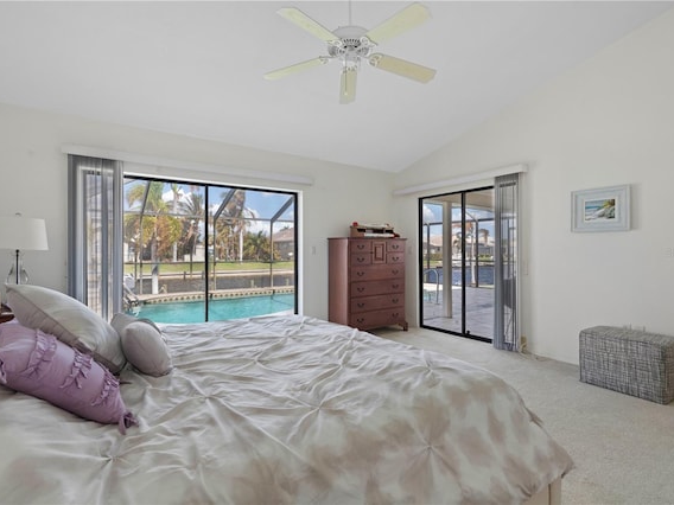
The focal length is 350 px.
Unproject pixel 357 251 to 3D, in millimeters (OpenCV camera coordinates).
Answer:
(276, -8, 4731)

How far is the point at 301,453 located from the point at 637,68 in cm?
434

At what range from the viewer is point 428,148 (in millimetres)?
5041

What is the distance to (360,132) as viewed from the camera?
4.39m

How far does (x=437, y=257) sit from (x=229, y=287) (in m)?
3.12

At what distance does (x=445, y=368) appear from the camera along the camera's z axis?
1526mm

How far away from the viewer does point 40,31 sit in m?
2.40

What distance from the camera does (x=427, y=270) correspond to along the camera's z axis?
551 centimetres

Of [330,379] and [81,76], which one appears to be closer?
[330,379]

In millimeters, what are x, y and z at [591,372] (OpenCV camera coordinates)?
(2246, 1064, 3152)

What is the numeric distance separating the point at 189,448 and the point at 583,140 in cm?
434

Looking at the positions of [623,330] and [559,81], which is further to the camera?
[559,81]

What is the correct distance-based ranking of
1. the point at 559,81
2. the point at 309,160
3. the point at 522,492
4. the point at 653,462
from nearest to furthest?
the point at 522,492, the point at 653,462, the point at 559,81, the point at 309,160

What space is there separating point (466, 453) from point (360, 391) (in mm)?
414

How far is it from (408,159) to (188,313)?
3822 mm

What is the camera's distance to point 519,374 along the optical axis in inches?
134

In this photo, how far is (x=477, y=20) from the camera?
290 centimetres

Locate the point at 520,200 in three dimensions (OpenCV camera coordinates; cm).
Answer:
(213, -60, 413)

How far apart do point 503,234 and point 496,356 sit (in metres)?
1.42

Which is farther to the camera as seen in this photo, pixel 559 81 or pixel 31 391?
pixel 559 81

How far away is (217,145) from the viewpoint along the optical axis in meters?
4.05

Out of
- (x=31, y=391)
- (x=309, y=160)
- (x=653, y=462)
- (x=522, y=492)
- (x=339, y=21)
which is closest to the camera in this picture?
(x=31, y=391)

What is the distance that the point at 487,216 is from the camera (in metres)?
4.75
